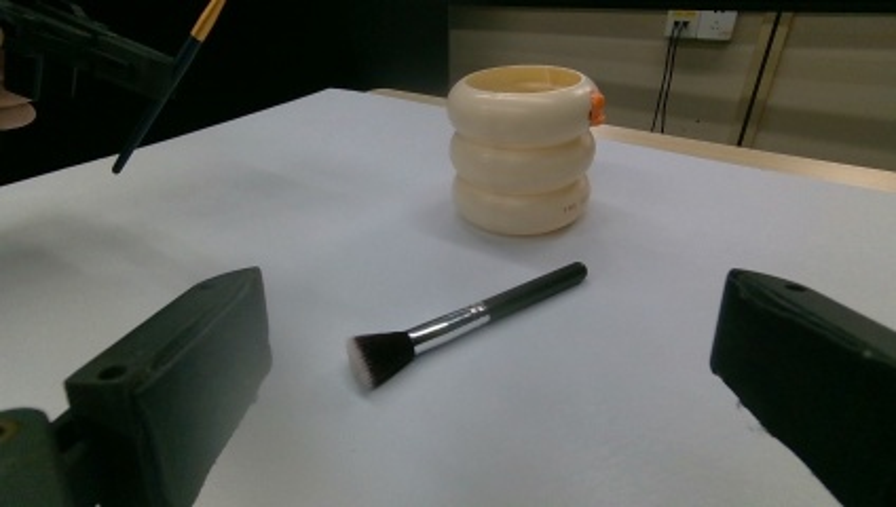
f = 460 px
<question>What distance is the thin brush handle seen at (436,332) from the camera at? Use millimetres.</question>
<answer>Approx. 235 mm</answer>
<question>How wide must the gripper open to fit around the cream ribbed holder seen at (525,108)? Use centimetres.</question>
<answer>Approx. 9.6 cm</answer>
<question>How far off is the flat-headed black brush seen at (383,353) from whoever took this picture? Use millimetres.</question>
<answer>Approx. 220 mm</answer>
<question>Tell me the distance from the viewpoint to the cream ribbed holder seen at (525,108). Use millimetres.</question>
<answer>Approx. 272 mm</answer>
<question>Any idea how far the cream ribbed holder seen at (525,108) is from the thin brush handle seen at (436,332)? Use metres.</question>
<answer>Approx. 0.142 m</answer>
